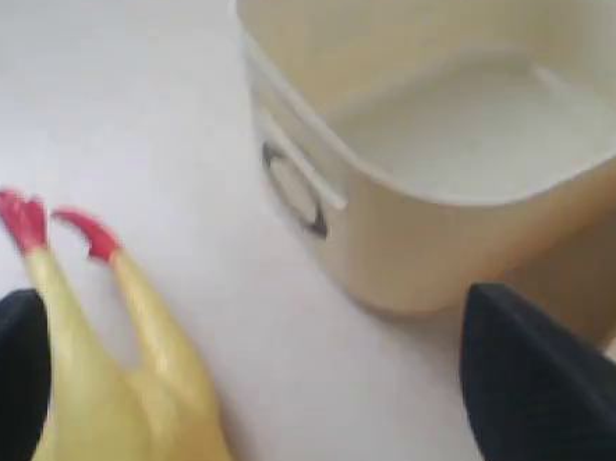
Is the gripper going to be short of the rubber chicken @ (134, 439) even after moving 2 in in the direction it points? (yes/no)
yes
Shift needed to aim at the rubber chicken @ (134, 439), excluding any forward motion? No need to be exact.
It needs 2 in to the left and 5 in down.
